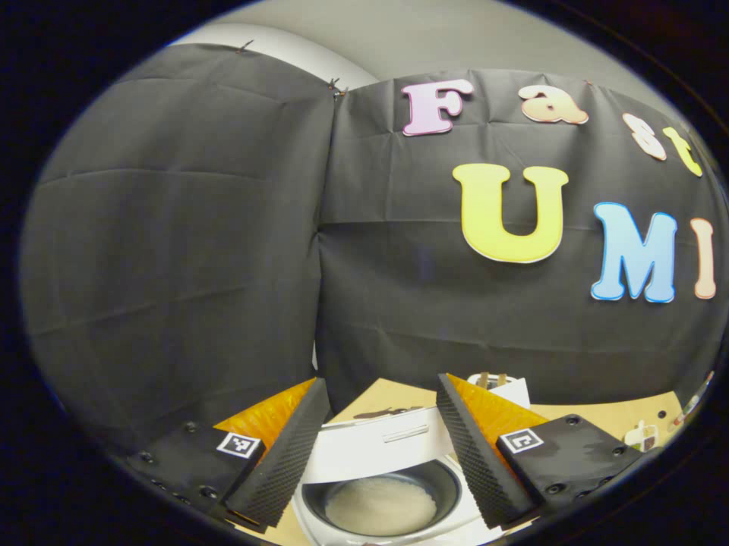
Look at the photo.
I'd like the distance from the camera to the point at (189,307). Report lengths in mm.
573 mm

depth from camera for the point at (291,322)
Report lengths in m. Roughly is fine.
0.86 m

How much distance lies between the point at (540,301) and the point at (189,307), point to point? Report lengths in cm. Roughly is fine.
101 cm

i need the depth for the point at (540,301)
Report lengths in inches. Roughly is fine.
22 in

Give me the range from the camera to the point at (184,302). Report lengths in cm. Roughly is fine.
56 cm

